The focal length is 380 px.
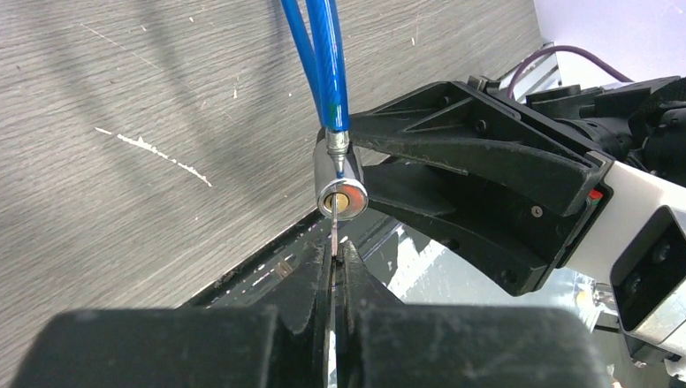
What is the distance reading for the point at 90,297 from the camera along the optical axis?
0.226m

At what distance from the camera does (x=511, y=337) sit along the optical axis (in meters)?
0.032

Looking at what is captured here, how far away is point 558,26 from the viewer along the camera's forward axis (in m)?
0.665

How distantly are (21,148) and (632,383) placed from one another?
4.889 metres

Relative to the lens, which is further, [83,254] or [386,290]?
[83,254]

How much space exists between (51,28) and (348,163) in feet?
0.626

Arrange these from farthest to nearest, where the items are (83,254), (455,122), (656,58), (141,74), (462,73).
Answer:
(656,58), (462,73), (141,74), (83,254), (455,122)

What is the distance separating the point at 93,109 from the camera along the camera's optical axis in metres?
0.228

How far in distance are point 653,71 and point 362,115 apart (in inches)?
25.78

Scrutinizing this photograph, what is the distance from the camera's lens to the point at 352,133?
18.6 cm

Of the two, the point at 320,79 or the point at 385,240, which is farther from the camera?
the point at 385,240

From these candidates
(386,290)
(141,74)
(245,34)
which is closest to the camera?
(386,290)

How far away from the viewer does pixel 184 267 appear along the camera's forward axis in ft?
0.862

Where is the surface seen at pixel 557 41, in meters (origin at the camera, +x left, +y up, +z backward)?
(-0.380, 0.270, -0.682)

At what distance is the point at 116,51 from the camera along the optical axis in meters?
0.236

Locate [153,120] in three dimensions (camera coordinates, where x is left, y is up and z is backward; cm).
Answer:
(12.6, 4.9, -25.1)

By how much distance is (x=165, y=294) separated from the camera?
25.4cm

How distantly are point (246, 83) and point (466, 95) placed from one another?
171 millimetres

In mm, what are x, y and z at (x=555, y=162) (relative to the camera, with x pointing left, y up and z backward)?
(-88, 13, -158)

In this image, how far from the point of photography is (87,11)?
0.227m

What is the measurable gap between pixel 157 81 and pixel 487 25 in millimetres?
464

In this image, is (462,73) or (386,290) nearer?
(386,290)

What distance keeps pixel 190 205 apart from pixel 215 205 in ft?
0.059
